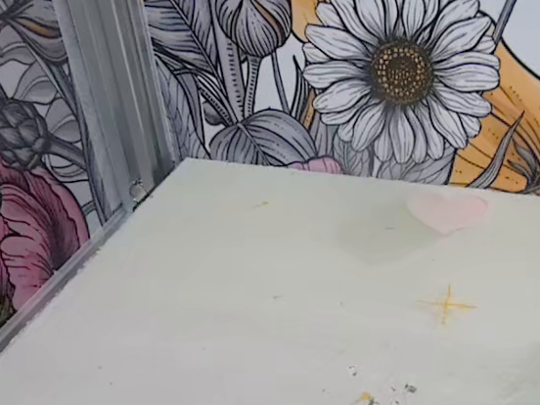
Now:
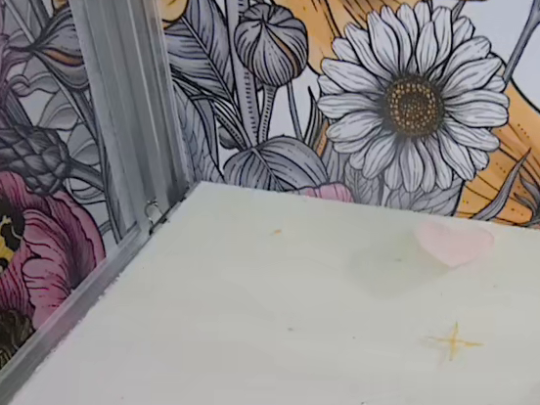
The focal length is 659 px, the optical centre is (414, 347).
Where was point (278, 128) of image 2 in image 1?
[263, 101]
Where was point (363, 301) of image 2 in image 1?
[352, 269]
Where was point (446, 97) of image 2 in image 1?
[435, 61]
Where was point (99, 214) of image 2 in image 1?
[81, 193]
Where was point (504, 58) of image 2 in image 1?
[493, 16]
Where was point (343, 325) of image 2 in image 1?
[331, 292]
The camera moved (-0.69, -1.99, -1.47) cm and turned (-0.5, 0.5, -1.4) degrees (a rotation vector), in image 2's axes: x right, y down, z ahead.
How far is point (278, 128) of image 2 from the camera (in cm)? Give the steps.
Same point in image 1: (263, 101)
Lens distortion: small, but non-square pixels can throw off triangulation
Depth: about 46.3 cm
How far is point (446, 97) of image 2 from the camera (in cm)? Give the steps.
Same point in image 1: (435, 61)
Lens distortion: small, but non-square pixels can throw off triangulation
Depth: about 42.7 cm
